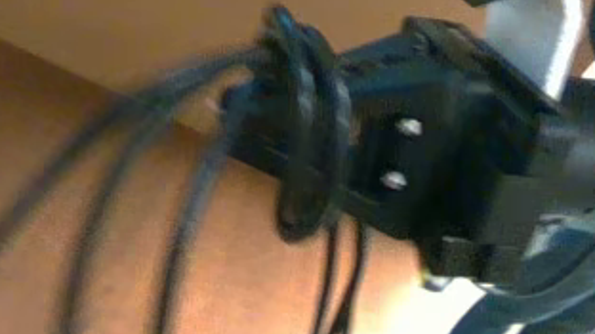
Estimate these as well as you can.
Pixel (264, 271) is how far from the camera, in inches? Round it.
29
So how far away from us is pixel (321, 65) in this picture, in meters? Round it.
0.19
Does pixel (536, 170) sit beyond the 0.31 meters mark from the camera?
no
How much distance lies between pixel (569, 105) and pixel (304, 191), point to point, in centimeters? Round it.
10
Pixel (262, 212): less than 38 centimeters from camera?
no
